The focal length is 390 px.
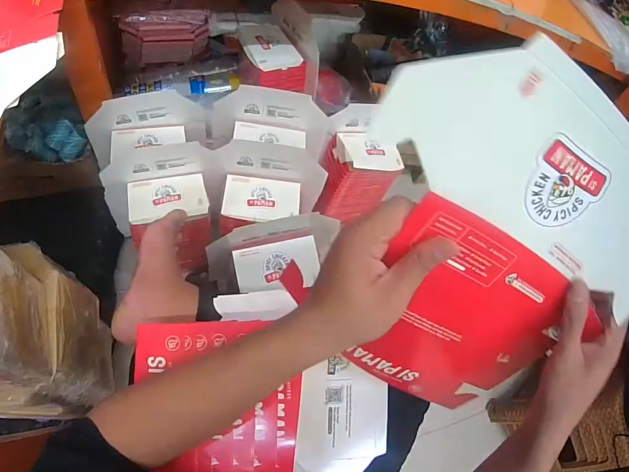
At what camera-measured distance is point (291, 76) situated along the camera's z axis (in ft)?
2.831

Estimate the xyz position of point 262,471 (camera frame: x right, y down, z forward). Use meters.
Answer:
(-0.039, 0.244, 0.352)

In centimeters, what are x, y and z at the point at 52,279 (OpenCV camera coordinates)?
(-41.5, 7.3, 52.1)

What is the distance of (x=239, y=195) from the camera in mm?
878

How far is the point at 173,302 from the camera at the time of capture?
53.4 centimetres

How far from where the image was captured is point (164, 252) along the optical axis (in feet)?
1.860

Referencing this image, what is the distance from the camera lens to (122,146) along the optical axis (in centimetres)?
78.2

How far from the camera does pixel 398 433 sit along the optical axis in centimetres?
49.7

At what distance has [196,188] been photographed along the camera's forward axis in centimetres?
83.0

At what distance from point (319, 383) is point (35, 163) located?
2.913 feet

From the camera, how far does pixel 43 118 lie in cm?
77.3

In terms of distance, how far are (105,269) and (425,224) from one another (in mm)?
933

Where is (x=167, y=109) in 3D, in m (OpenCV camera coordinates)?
(-0.321, -0.290, 0.805)

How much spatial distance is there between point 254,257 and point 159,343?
41.2 centimetres

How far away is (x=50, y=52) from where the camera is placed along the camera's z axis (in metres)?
0.330
